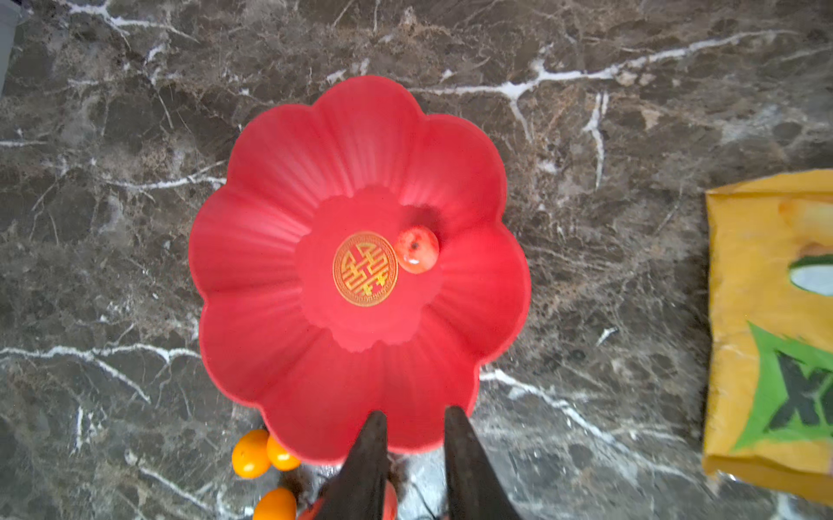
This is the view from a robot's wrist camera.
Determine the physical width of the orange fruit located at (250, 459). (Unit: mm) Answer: 28 mm.
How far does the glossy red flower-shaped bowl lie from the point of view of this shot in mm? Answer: 256 mm.
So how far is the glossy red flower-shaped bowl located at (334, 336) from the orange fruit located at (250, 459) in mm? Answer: 110 mm.
